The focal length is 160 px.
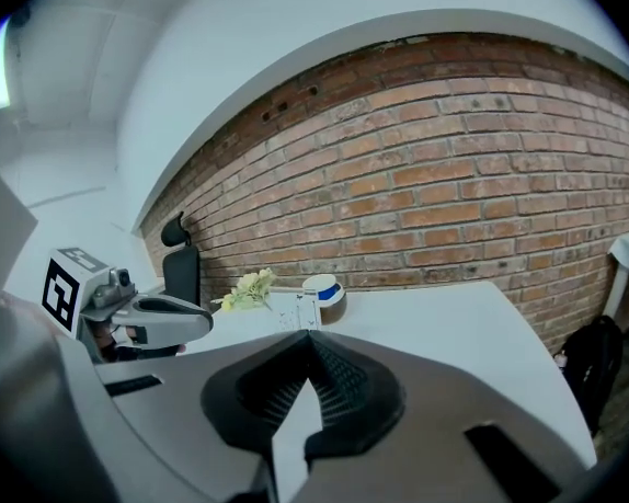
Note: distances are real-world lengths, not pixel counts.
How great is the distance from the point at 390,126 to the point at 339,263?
0.443 meters

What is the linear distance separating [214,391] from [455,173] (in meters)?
0.558

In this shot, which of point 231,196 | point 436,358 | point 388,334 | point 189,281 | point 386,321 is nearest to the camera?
point 436,358

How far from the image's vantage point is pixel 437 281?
0.434m

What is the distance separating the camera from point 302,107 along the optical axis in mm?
436

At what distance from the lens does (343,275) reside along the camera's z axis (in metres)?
0.560

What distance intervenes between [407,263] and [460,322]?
250mm

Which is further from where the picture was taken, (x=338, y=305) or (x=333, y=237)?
(x=333, y=237)

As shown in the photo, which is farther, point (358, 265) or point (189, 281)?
point (189, 281)

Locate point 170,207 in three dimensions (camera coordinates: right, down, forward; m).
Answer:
(-1.050, -0.320, 0.963)

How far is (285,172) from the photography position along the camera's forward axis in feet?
1.747

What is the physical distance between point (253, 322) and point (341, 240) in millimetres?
355

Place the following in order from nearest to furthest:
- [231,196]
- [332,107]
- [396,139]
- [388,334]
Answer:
1. [388,334]
2. [396,139]
3. [332,107]
4. [231,196]

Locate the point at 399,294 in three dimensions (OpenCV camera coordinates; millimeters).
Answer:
(208, 105, 374)

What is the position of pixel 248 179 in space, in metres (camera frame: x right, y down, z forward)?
(-0.264, -0.288, 0.604)

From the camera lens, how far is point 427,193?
381 mm

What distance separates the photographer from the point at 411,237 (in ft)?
1.423

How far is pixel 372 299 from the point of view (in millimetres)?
385

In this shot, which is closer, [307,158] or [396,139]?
[396,139]

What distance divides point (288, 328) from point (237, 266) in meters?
0.652

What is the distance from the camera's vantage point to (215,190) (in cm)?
70.2

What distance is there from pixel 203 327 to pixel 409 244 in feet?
1.640

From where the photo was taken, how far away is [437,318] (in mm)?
261
